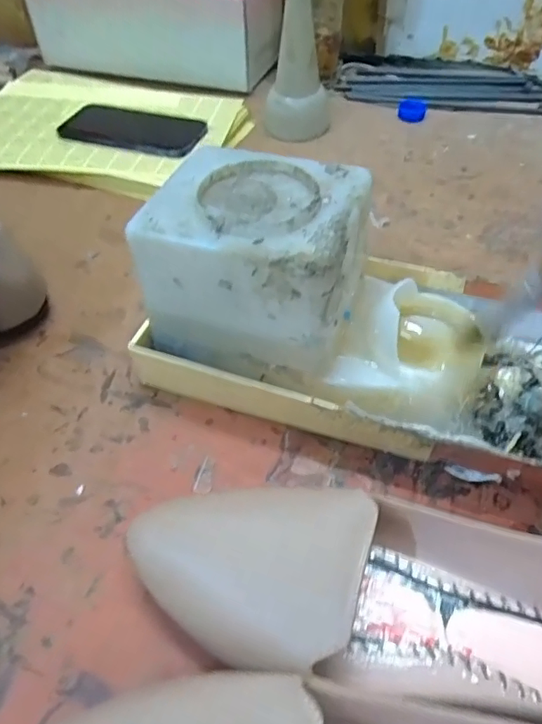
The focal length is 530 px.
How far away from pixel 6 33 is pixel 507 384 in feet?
2.34

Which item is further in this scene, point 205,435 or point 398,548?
point 205,435

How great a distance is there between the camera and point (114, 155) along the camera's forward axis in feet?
1.71

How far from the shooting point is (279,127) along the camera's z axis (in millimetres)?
569

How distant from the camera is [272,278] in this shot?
0.26m

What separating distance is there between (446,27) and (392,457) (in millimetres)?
572

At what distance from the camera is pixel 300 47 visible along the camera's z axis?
1.668 feet

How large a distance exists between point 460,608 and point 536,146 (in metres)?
0.48

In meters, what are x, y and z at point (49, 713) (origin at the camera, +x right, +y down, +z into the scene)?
(-0.099, 0.156, 0.238)

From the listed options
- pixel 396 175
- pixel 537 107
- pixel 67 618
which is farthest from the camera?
pixel 537 107

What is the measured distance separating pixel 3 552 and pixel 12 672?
61 millimetres

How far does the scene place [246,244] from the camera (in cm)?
26.7

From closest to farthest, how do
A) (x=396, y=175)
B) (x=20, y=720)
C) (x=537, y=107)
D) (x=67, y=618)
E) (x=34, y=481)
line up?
(x=20, y=720) < (x=67, y=618) < (x=34, y=481) < (x=396, y=175) < (x=537, y=107)

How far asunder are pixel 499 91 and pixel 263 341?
0.51 meters

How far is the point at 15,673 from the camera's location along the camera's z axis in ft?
0.81

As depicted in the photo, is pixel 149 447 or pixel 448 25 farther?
pixel 448 25

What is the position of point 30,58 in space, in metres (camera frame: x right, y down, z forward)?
(-0.305, -0.384, 0.677)

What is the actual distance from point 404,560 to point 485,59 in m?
0.63

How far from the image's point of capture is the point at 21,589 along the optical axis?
0.898 ft

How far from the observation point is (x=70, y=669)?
24.9 centimetres

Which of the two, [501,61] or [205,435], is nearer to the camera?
[205,435]

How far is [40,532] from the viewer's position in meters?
0.29

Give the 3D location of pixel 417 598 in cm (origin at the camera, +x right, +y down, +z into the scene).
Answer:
(7.1, 11.4, 25.8)
